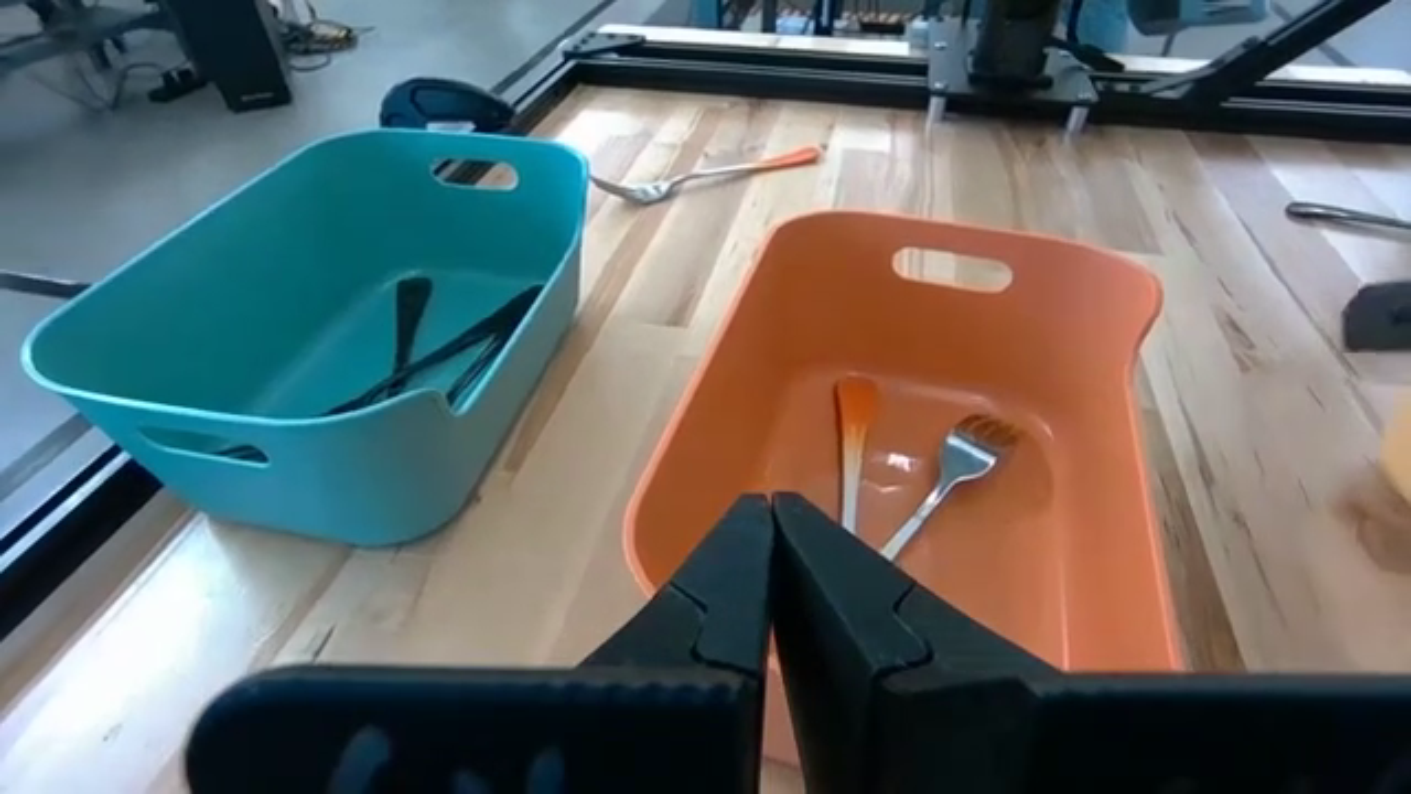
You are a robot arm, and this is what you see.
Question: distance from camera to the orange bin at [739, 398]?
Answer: Maybe 260 millimetres.

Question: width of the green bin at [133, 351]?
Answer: About 209 millimetres.

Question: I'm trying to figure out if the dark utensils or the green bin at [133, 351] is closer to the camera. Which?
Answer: That's the green bin.

